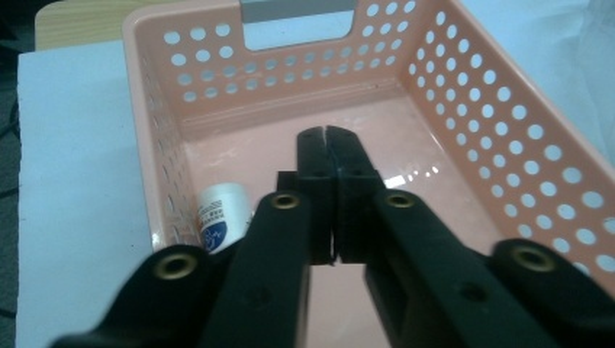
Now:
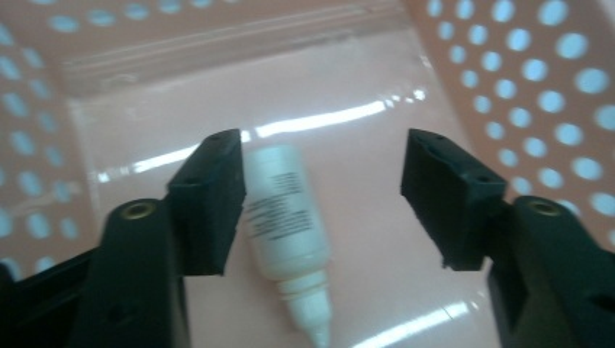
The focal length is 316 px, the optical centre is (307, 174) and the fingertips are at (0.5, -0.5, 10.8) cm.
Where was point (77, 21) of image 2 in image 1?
[197, 94]
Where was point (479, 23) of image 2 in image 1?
[450, 88]
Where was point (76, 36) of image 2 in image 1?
[194, 104]
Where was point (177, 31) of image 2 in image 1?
[251, 101]
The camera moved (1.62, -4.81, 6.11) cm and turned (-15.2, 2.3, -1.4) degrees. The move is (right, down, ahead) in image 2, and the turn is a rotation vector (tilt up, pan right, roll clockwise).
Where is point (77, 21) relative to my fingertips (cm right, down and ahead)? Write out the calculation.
Match in image 1: (197, 94)
Lens distortion: small
With the camera's turn undone = (197, 94) rotated by (15.2, -2.3, 1.4) degrees = (172, -10)
Parallax in x = 172 - 77 = 95 px
Pixels from centre = 172 - 307 = -135 px
Depth = (focal length * move right - pixels from centre * move ahead) / parallax = (316 * 1.62 - (-135) * 6.11) / 95 = (511.92 - (-824.85)) / 95 = 1336.77 / 95 = 14.1 cm
Right of the camera ~ -10.4 cm
Down from the camera ~ -6.9 cm
From the fingertips = (right, down, depth) - fingertips = (-10.4, -6.9, 14.1) - (0.5, -0.5, 10.8) = (-10.9, -6.4, 3.3) cm
Is that point where the fingertips would close? no
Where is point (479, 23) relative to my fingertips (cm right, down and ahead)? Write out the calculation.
Match in image 1: (450, 88)
Lens distortion: small
With the camera's turn undone = (450, 88) rotated by (15.2, -2.3, 1.4) degrees = (454, -5)
Parallax in y = -5 - 23 = -28 px
Pixels from centre = -5 - 174 = -179 px
Depth = (focal length * move down - pixels from centre * move ahead) / parallax = (316 * (-4.81) - (-179) * 6.11) / (-28) = (-1519.96 - (-1093.69)) / (-28) = -426.27 / (-28) = 15.2 cm
Right of the camera = (x - centre x) * depth / focal length = (479 - 307) * 15.2 / 316 = 8.3 cm
Down from the camera = (y - centre y) * depth / focal length = (23 - 174) * 15.2 / 316 = -7.3 cm
From the fingertips = (right, down, depth) - fingertips = (8.3, -7.3, 15.2) - (0.5, -0.5, 10.8) = (7.8, -6.8, 4.4) cm
Is that point where the fingertips would close? no
